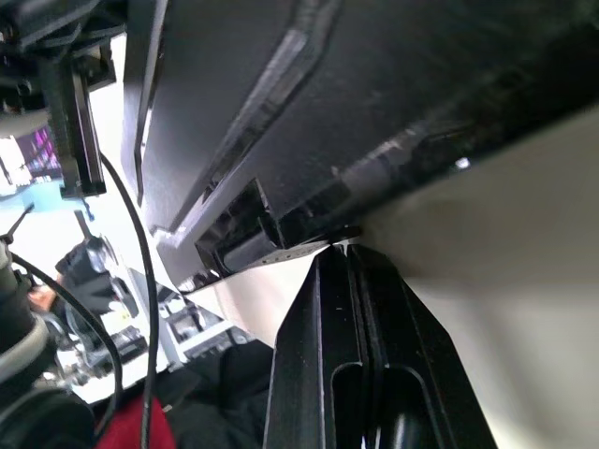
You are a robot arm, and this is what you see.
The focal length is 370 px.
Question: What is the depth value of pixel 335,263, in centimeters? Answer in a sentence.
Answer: Looking through the camera, pixel 335,263 is about 8.1 cm away.

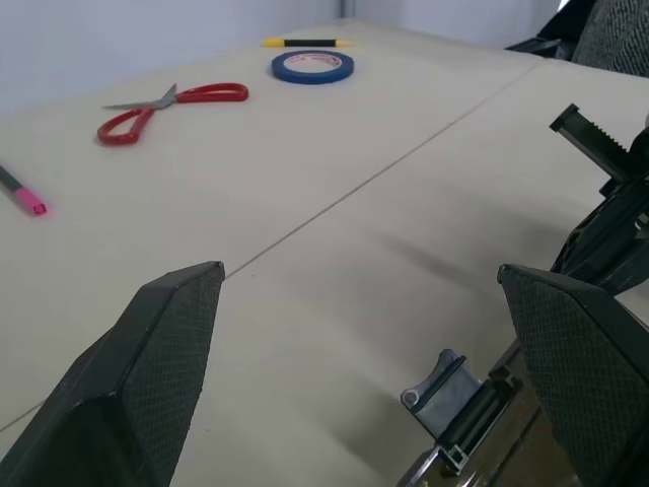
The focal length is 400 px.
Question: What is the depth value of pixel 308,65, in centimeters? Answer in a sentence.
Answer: Looking through the camera, pixel 308,65 is about 55.4 cm away.

